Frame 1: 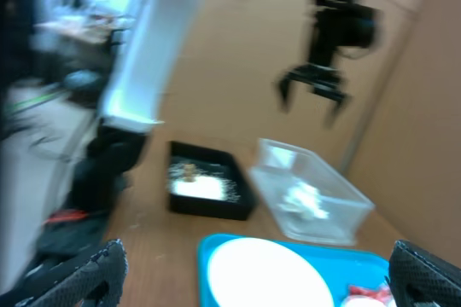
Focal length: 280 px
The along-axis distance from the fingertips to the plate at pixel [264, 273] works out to 249 millimetres.
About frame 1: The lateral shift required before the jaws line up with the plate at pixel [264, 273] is 10 millimetres right.
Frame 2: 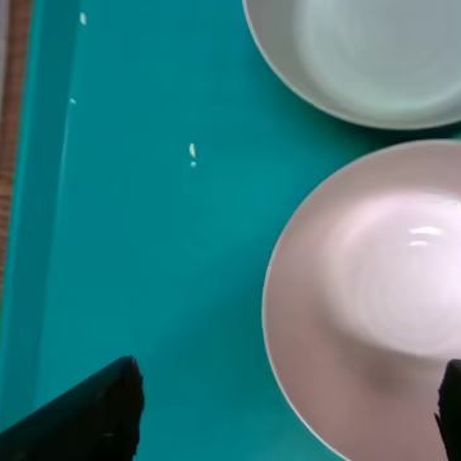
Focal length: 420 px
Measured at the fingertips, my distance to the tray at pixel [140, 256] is 144 millimetres.
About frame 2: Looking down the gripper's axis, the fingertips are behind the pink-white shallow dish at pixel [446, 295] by 77 millimetres.
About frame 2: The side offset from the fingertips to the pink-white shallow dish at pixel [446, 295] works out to 66 millimetres right.
